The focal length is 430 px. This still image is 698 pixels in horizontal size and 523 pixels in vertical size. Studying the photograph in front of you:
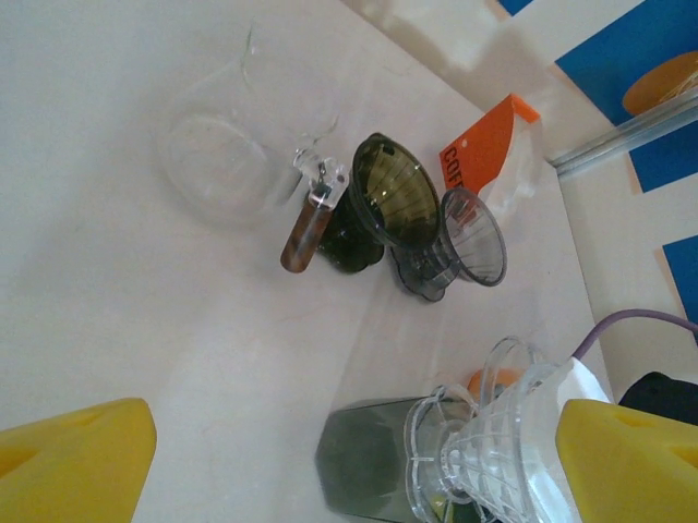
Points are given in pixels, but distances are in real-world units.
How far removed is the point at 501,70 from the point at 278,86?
444 mm

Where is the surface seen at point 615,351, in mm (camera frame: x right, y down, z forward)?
(486, 165, 776)

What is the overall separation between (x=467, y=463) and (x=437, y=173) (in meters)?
0.416

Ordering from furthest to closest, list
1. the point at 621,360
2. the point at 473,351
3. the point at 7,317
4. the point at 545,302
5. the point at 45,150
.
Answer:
the point at 621,360 → the point at 545,302 → the point at 473,351 → the point at 45,150 → the point at 7,317

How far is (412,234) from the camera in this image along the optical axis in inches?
15.17

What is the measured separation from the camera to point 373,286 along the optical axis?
0.426 meters

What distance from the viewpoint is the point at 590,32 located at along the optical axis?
64.4cm

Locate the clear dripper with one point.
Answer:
(480, 463)

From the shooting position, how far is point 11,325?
0.230 meters

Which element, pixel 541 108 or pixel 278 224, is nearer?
pixel 278 224

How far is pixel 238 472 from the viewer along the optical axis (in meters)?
0.282

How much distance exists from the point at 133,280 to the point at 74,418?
21.8cm

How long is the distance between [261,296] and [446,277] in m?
0.167

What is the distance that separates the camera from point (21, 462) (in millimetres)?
71

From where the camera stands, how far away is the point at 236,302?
0.323 meters

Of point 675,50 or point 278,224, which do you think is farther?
point 675,50

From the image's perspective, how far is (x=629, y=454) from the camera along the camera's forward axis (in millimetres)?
71

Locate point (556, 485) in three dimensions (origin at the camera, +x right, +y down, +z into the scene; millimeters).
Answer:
(92, 100, 189)
